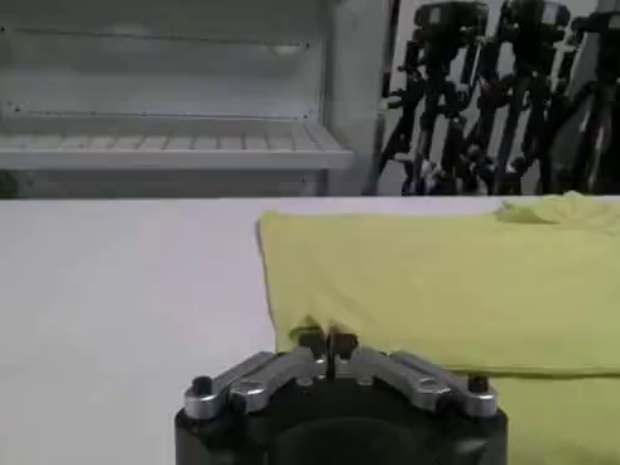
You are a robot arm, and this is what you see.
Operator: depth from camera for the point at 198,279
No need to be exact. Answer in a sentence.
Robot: Along the camera's viewing axis, the point at 198,279 is 322mm out.
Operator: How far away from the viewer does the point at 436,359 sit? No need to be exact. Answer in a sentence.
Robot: The point at 436,359 lies at roughly 253mm from the camera.
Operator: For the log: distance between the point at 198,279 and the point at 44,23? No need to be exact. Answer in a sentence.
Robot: A string stretched from the point at 198,279 to the point at 44,23 would measure 1086mm.
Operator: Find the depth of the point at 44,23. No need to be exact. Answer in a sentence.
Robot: The depth of the point at 44,23 is 1040mm.
